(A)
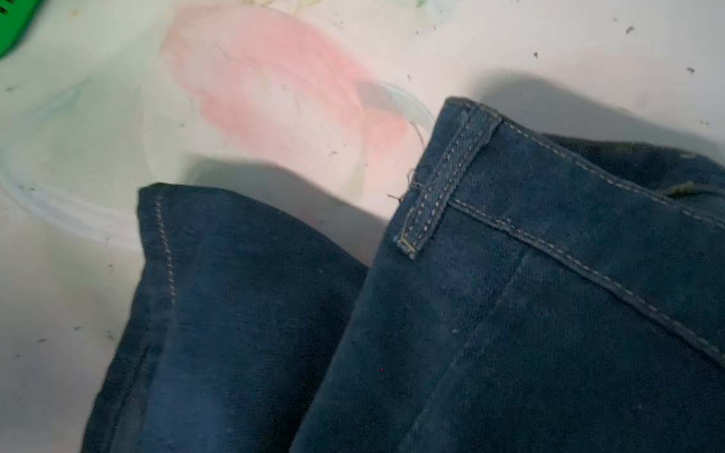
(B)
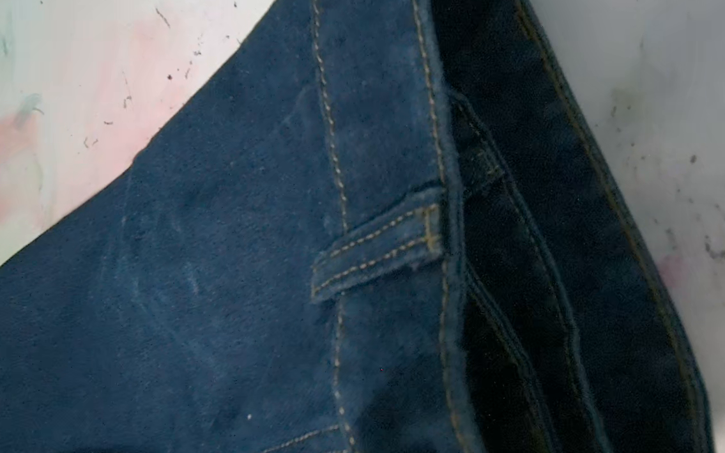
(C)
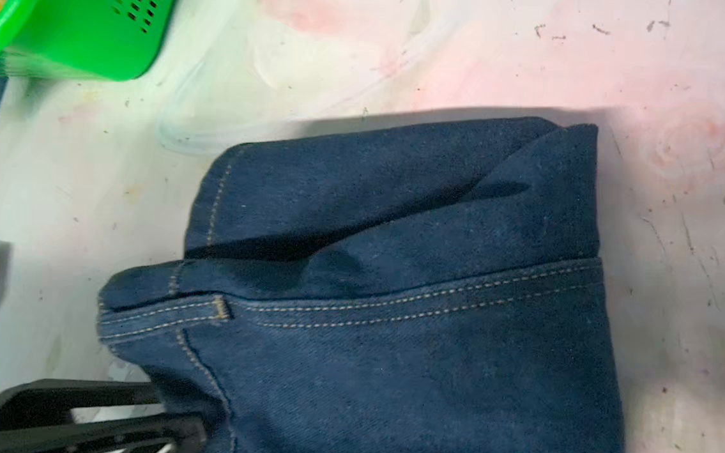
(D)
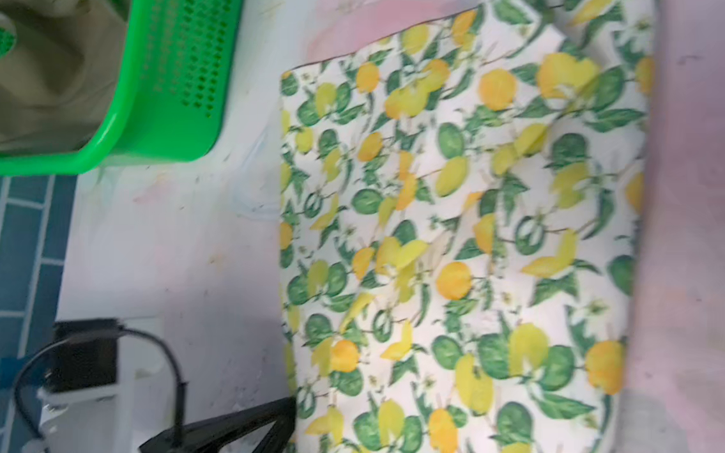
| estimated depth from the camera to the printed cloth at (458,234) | 264 mm |
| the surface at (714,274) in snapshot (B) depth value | 104 mm |
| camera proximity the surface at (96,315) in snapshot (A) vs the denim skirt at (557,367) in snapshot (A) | The denim skirt at (557,367) in snapshot (A) |
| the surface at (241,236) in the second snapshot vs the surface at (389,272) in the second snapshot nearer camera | The surface at (389,272) in the second snapshot |
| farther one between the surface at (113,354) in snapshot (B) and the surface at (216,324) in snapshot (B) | The surface at (113,354) in snapshot (B) |
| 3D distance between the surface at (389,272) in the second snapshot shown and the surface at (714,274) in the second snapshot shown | 92 mm |
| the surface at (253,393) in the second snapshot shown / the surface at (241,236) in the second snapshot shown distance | 59 mm |
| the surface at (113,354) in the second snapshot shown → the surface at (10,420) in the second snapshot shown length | 94 mm |
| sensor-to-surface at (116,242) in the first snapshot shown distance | 270 mm |
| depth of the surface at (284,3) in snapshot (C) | 335 mm |
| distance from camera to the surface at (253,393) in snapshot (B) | 186 mm |
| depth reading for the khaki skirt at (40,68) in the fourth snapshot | 561 mm |
